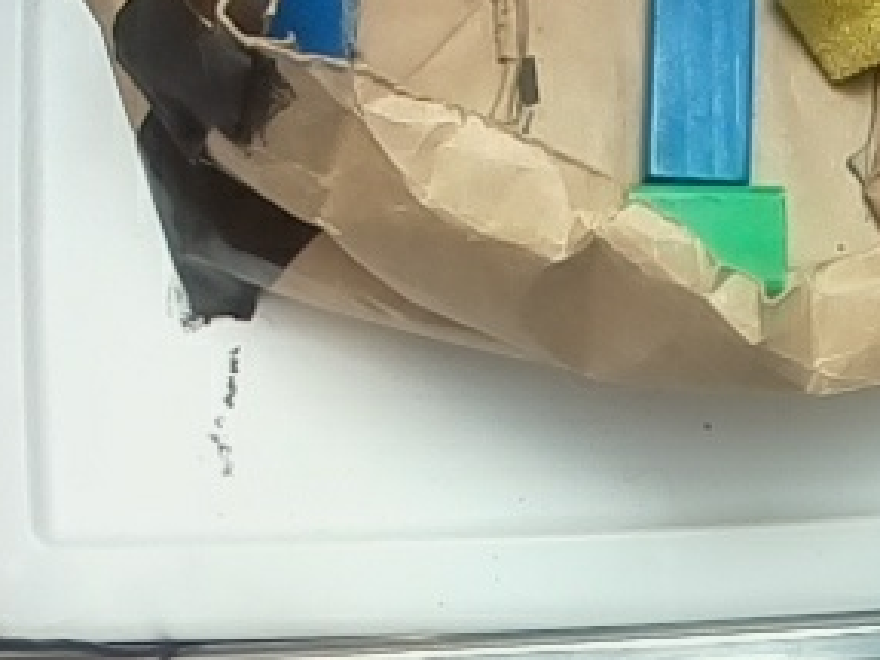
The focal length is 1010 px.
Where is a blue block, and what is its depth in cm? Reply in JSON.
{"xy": [701, 4], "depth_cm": 27.4}
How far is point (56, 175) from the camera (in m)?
0.285
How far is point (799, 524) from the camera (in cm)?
27.4
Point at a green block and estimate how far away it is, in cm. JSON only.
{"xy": [734, 218], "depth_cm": 27.0}
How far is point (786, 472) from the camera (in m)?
0.275
